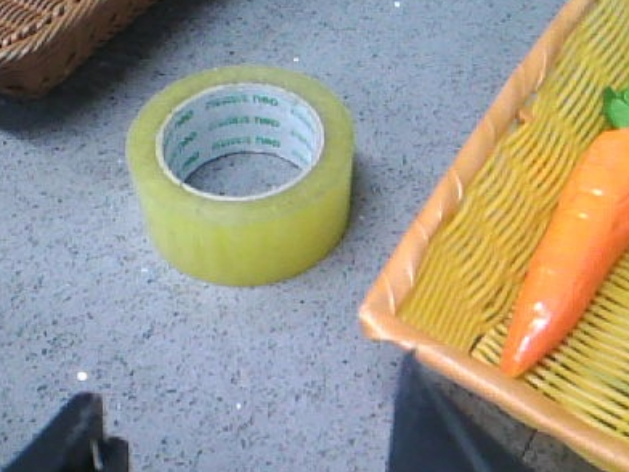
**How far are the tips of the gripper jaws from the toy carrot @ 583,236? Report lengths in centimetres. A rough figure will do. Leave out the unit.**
27

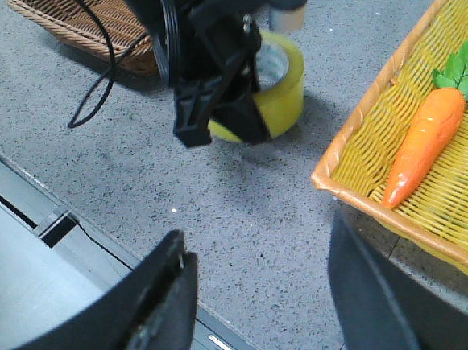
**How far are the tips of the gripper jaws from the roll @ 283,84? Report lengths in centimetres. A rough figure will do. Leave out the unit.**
25

